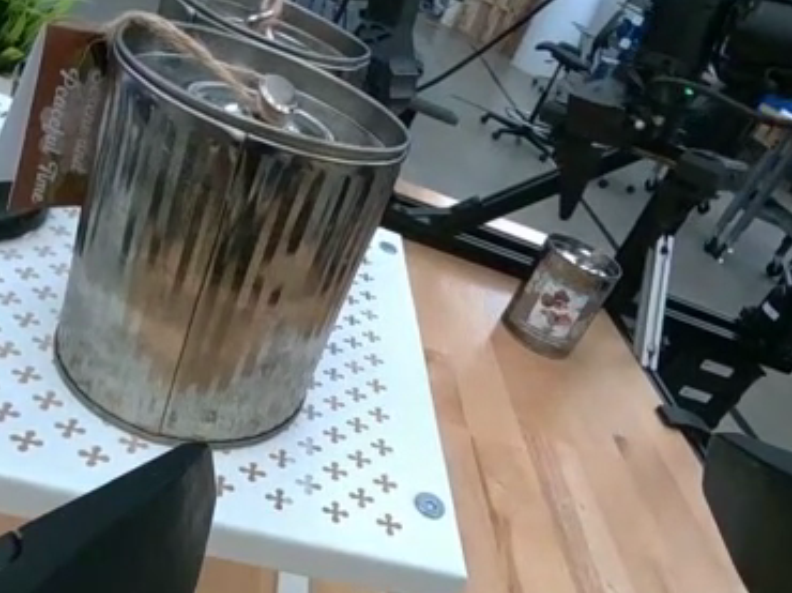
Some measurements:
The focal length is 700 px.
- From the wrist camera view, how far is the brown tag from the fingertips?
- 13.5 centimetres
